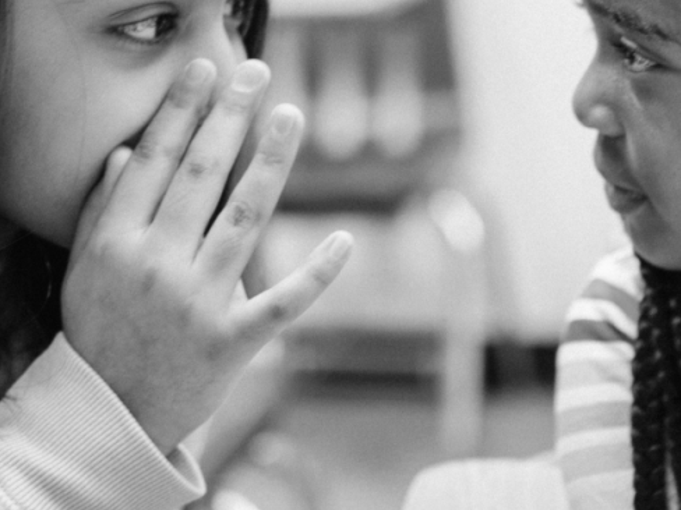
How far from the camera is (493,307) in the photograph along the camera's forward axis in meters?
3.24

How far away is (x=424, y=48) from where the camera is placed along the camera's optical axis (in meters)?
3.02

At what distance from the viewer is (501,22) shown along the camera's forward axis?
318cm

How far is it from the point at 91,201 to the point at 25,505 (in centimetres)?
18

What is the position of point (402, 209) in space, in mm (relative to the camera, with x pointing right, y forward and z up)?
(105, 2727, 76)

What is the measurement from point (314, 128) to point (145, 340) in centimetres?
223

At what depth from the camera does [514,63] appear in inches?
126

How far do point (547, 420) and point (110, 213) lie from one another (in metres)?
2.34

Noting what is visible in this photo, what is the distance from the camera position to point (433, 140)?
9.56 feet

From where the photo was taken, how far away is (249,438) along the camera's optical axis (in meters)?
1.59

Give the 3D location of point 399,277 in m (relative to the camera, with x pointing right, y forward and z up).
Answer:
(0.13, 3.43, -0.05)

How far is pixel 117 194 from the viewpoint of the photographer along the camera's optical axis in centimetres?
89

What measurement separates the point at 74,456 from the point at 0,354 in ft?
0.69

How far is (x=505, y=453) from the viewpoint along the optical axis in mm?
2861

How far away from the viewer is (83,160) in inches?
35.6

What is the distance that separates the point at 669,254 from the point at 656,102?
0.28 feet

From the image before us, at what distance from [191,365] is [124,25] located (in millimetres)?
189

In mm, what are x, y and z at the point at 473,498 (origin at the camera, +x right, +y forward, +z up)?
(77, 940, -139)
